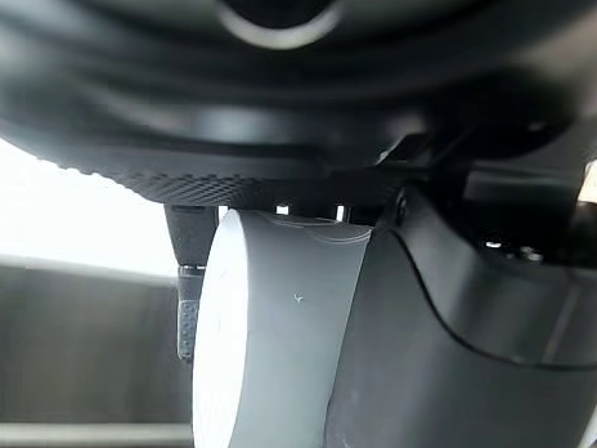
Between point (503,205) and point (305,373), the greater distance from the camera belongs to point (305,373).
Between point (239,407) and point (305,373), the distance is 1.6 cm.
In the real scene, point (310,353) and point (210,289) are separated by 4.5 cm, point to point.
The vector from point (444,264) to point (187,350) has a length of 11.6 cm.
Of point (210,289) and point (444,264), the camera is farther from point (210,289).
